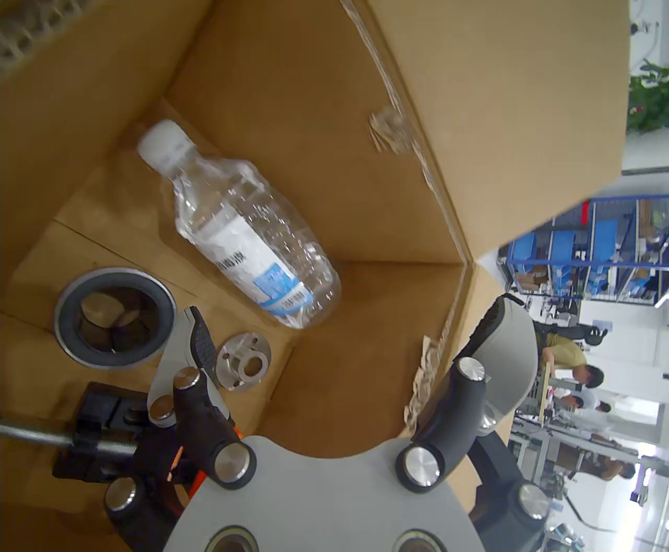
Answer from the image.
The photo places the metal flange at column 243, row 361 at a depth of 0.237 m.
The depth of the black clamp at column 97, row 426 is 0.163 m.
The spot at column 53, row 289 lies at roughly 0.157 m from the camera.
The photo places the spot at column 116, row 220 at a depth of 0.176 m.
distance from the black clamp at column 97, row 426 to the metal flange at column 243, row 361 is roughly 0.105 m
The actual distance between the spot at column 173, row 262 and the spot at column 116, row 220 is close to 0.047 m.
